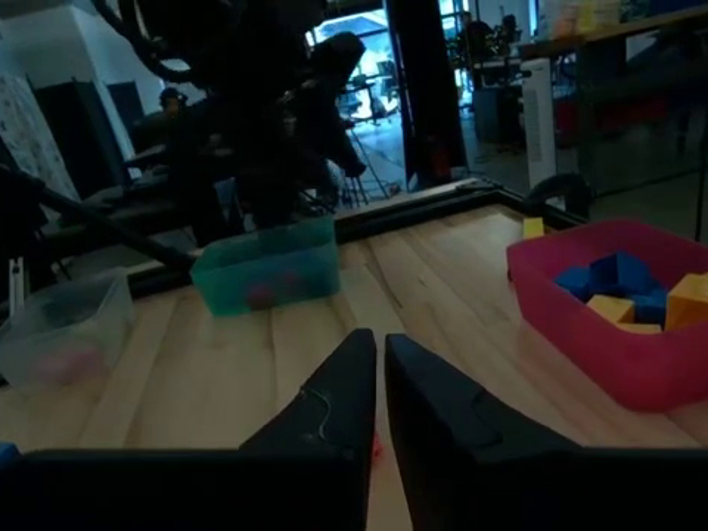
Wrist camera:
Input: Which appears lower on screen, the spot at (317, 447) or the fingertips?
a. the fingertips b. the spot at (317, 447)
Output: b. the spot at (317, 447)
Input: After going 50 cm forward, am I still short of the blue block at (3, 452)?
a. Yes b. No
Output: b. No
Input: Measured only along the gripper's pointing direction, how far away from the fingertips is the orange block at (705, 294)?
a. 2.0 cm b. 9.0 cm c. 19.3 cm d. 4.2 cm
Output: c. 19.3 cm
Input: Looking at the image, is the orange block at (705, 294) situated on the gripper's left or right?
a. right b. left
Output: a. right
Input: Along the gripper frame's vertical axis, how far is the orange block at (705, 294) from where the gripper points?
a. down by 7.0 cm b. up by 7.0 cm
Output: a. down by 7.0 cm
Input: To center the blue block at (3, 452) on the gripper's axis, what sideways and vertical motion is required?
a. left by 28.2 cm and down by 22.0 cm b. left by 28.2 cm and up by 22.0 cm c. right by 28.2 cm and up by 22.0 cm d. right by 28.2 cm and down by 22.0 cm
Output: a. left by 28.2 cm and down by 22.0 cm
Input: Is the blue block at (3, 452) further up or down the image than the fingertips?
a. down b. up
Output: a. down
